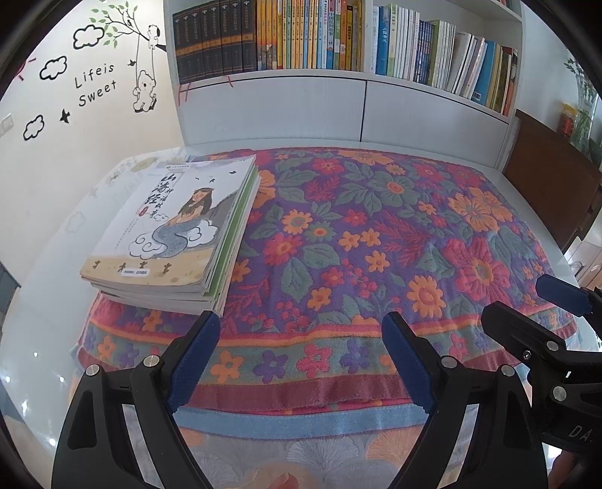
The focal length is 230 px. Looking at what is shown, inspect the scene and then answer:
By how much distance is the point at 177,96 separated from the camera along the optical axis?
1.487 feet

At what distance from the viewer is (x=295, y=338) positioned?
19.7cm

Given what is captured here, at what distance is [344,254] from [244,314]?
130mm

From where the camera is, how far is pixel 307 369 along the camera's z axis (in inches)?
6.93

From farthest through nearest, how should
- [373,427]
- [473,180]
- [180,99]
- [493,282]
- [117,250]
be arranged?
[180,99]
[473,180]
[493,282]
[117,250]
[373,427]

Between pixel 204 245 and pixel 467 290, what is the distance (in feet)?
0.951

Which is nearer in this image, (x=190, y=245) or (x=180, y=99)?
(x=190, y=245)

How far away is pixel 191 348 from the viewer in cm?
8.0

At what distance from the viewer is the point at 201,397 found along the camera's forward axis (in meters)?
0.154

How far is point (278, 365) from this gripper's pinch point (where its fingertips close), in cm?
8.0

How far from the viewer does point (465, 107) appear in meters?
0.417

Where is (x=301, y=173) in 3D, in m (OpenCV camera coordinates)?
(0.005, -0.136, 0.392)

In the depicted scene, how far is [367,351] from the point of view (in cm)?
18.7

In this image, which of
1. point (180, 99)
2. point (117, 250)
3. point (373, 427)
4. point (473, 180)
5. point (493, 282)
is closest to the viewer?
point (373, 427)

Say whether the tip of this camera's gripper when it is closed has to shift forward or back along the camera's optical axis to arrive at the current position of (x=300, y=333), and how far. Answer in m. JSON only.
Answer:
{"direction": "forward", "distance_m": 0.070}

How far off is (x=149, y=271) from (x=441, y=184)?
1.612ft

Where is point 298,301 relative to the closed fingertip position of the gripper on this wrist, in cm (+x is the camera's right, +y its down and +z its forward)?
(0.0, 1.5, 9.4)

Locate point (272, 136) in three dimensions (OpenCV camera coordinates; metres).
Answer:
(-0.069, -0.302, 0.555)

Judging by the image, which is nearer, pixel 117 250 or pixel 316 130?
pixel 117 250

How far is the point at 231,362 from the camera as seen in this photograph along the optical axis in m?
0.179

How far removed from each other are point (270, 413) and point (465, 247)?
0.320m

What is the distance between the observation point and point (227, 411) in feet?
0.490

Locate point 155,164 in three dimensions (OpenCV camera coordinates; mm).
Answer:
(-383, -230, 502)

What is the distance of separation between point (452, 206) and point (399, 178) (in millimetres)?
113

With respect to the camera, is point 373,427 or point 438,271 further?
point 438,271

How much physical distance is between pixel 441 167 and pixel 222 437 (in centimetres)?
60.8

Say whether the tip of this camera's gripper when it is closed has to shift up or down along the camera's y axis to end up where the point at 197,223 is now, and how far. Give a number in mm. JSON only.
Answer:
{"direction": "up", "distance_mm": 61}
